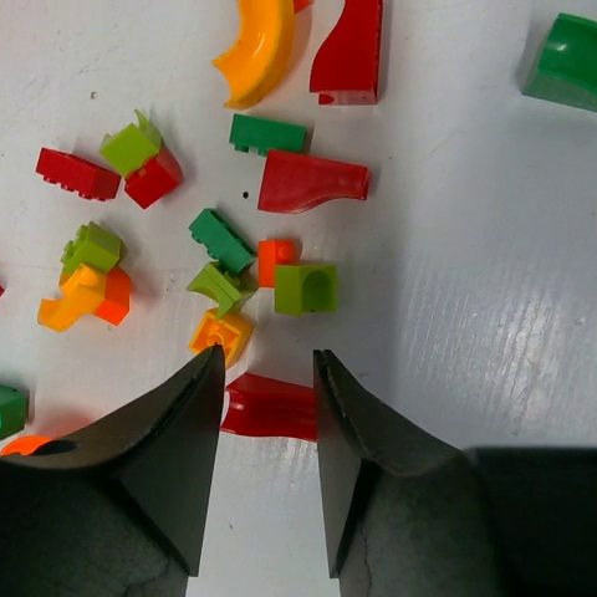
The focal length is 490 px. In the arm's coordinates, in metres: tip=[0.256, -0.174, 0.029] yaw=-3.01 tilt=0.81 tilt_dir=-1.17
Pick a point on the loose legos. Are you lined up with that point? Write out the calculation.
Loose legos: pixel (314, 183)
Going straight down, the gripper lands at: (289, 344)
Gap right in the picture ~ 0.011 m
Gap up in the picture ~ 0.054 m
Picture right, in the arm's axes = (cos(yaw), sin(yaw)) = (cos(-3.01), sin(-3.01)) = (-0.991, -0.131)
Picture up, in the arm's axes = (-sin(yaw), cos(yaw)) = (0.131, -0.991)
Move = gap right * picture right + gap up * picture up = 0.011 * (-0.991, -0.131) + 0.054 * (0.131, -0.991) = (-0.004, -0.055) m
Goal = tip + move = (0.256, -0.174) + (-0.004, -0.055) = (0.252, -0.229) m
Length of the move = sqrt((-0.004)**2 + (-0.055)**2) = 0.055 m
Lined up (within 0.02 m)? 0.055 >= 0.02, so no
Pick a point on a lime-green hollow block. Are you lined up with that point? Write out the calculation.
Lime-green hollow block: pixel (304, 290)
Going straight down, the gripper lands at: (289, 344)
Gap right in the picture ~ 0.009 m
Gap up in the picture ~ 0.020 m
Picture right, in the arm's axes = (cos(yaw), sin(yaw)) = (cos(-3.01), sin(-3.01)) = (-0.991, -0.131)
Picture up, in the arm's axes = (-sin(yaw), cos(yaw)) = (0.131, -0.991)
Move = gap right * picture right + gap up * picture up = 0.009 * (-0.991, -0.131) + 0.020 * (0.131, -0.991) = (-0.006, -0.021) m
Goal = tip + move = (0.256, -0.174) + (-0.006, -0.021) = (0.250, -0.195) m
Length of the move = sqrt((-0.006)**2 + (-0.021)**2) = 0.022 m
Lined up (within 0.02 m)? 0.022 >= 0.02, so no
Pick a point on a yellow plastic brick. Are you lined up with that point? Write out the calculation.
Yellow plastic brick: pixel (220, 333)
Going straight down, the gripper lands at: (289, 344)
Gap right in the picture ~ -0.022 m
Gap up in the picture ~ 0.004 m
Picture right, in the arm's axes = (cos(yaw), sin(yaw)) = (cos(-3.01), sin(-3.01)) = (-0.991, -0.131)
Picture up, in the arm's axes = (-sin(yaw), cos(yaw)) = (0.131, -0.991)
Move = gap right * picture right + gap up * picture up = -0.022 * (-0.991, -0.131) + 0.004 * (0.131, -0.991) = (0.022, -0.001) m
Goal = tip + move = (0.256, -0.174) + (0.022, -0.001) = (0.278, -0.175) m
Length of the move = sqrt(0.022**2 + (-0.001)**2) = 0.022 m
Lined up (within 0.02 m)? 0.022 >= 0.02, so no
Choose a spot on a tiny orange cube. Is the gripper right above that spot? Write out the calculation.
Tiny orange cube: pixel (277, 258)
Going straight down, the gripper lands at: (289, 344)
Gap right in the picture ~ -0.001 m
Gap up in the picture ~ 0.030 m
Picture right, in the arm's axes = (cos(yaw), sin(yaw)) = (cos(-3.01), sin(-3.01)) = (-0.991, -0.131)
Picture up, in the arm's axes = (-sin(yaw), cos(yaw)) = (0.131, -0.991)
Move = gap right * picture right + gap up * picture up = -0.001 * (-0.991, -0.131) + 0.030 * (0.131, -0.991) = (0.005, -0.030) m
Goal = tip + move = (0.256, -0.174) + (0.005, -0.030) = (0.261, -0.204) m
Length of the move = sqrt(0.005**2 + (-0.030)**2) = 0.030 m
Lined up (within 0.02 m)? 0.030 >= 0.02, so no
